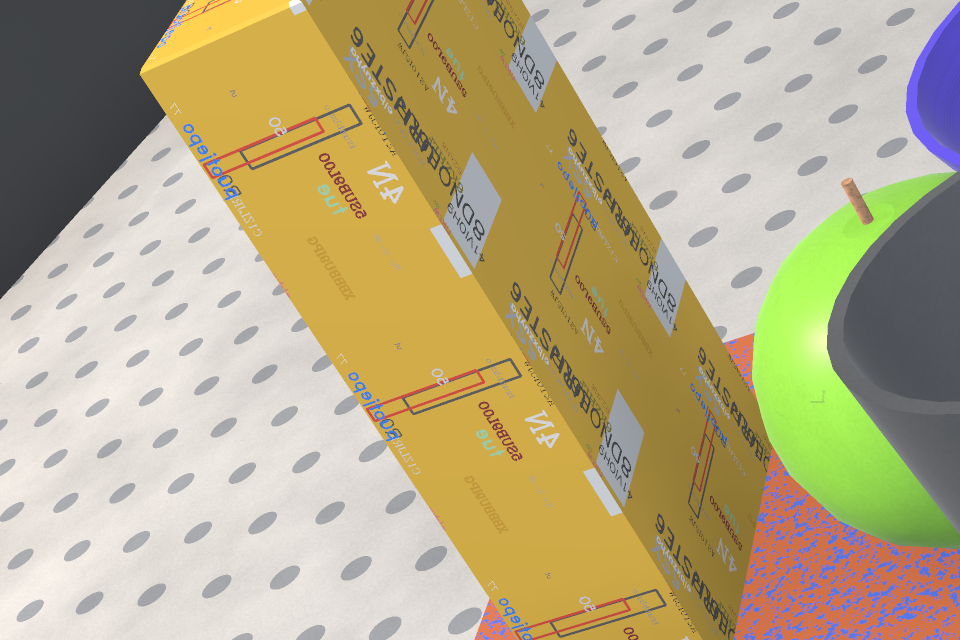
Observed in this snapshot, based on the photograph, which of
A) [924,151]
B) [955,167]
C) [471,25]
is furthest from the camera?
[924,151]

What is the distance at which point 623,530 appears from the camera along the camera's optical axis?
0.54 metres

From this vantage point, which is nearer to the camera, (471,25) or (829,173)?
(471,25)

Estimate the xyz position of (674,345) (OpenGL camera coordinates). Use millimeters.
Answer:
(44, -6, -592)

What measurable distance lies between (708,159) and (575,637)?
256 millimetres

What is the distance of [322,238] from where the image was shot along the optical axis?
0.52 m

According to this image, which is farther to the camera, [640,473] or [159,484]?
[159,484]

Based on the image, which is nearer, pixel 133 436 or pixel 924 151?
pixel 924 151

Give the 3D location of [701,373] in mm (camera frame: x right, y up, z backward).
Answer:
(51, -12, -601)

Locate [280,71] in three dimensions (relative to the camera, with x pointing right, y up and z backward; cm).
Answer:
(-3.8, 4.7, -49.6)

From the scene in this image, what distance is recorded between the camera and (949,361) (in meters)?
0.46

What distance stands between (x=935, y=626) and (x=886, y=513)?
2.9cm

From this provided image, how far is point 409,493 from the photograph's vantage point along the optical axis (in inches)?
27.81

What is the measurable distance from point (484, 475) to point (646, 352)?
57 mm

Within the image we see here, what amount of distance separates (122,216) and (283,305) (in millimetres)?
182

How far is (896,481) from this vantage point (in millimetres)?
516

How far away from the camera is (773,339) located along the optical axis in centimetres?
53.3

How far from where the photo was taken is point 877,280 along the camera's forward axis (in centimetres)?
44.7

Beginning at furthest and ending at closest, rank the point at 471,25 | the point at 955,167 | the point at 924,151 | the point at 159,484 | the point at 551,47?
the point at 551,47
the point at 159,484
the point at 924,151
the point at 955,167
the point at 471,25

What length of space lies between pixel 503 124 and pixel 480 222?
0.03 meters

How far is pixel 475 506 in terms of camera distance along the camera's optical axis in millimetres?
546

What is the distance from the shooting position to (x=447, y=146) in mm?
522

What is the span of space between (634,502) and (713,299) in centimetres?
17.0
